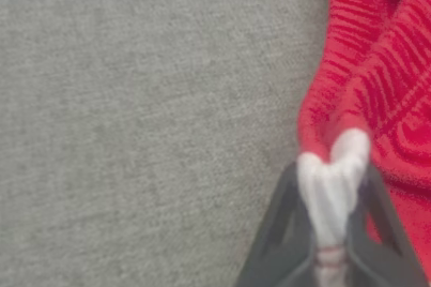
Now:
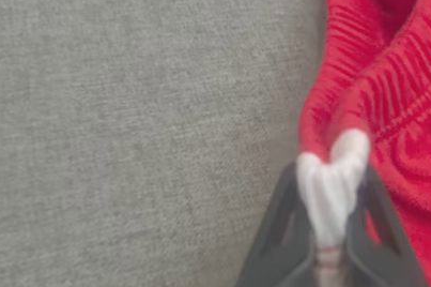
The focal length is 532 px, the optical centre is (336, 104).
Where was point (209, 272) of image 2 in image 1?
[170, 253]
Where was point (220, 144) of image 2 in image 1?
[191, 122]
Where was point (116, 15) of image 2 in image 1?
[87, 9]
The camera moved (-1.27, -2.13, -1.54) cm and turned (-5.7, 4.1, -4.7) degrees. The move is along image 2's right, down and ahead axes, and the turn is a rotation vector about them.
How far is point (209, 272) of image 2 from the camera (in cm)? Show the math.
In image 1: (170, 253)
Lens distortion: small
With the camera's turn undone = (170, 253) rotated by (5.7, -4.1, 4.7) degrees = (122, 185)
Parallax in x = 122 - 209 = -87 px
Pixels from centre = 122 - 336 = -214 px
Depth = (focal length × move right - pixels from centre × move ahead) / parallax = (532 × (-1.27) - (-214) × (-1.54)) / (-87) = (-675.64 - 329.56) / (-87) = -1005.2 / (-87) = 11.6 cm
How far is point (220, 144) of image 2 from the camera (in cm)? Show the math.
In image 1: (191, 122)
Lens distortion: small
With the camera's turn undone = (191, 122) rotated by (5.7, -4.1, 4.7) degrees = (150, 55)
Parallax in y = 55 - 144 = -89 px
Pixels from centre = 55 - 104 = -49 px
Depth = (focal length × move down - pixels from centre × move ahead) / parallax = (532 × (-2.13) - (-49) × (-1.54)) / (-89) = (-1133.16 - 75.46) / (-89) = -1208.62 / (-89) = 13.6 cm
